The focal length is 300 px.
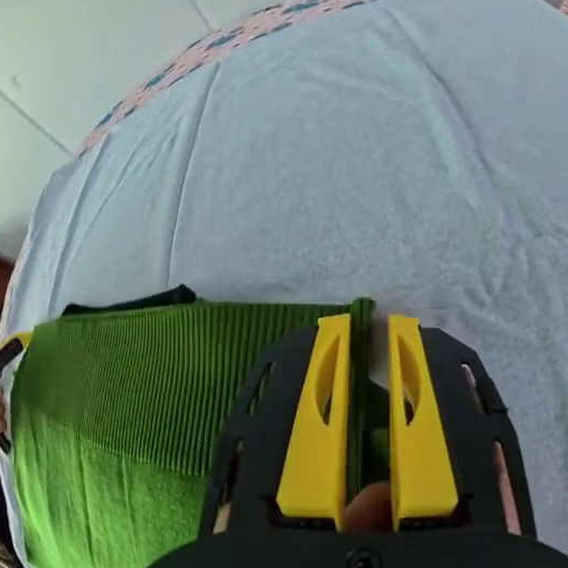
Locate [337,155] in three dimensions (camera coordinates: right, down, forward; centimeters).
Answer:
(4.6, -12.6, 28.1)

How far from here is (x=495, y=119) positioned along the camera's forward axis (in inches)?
8.71

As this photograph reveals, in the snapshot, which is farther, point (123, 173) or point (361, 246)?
point (123, 173)

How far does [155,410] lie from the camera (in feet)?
0.804

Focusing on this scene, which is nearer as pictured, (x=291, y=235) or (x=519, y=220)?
(x=519, y=220)

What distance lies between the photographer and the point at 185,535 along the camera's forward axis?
0.192m

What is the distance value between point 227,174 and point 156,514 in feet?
1.141

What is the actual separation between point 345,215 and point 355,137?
0.098 m

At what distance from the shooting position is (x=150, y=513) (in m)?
0.216

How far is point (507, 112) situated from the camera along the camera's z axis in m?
0.218

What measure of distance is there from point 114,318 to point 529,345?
1.245 feet

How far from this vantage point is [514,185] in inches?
7.44

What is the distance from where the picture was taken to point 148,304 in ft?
0.969

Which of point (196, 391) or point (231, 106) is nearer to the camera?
point (196, 391)

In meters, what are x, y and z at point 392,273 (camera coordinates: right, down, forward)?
(0.077, -0.009, 0.208)

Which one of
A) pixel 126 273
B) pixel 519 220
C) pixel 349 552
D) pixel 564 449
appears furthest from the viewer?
pixel 126 273

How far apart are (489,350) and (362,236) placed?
0.418 feet

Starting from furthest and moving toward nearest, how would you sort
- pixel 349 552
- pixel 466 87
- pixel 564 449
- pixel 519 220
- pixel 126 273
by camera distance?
1. pixel 126 273
2. pixel 466 87
3. pixel 519 220
4. pixel 564 449
5. pixel 349 552

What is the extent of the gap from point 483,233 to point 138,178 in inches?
19.06

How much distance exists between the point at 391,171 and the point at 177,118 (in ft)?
1.384

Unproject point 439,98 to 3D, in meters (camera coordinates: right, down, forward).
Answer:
(0.146, -0.202, 0.260)

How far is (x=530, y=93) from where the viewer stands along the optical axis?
216 mm

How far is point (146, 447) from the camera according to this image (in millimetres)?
236
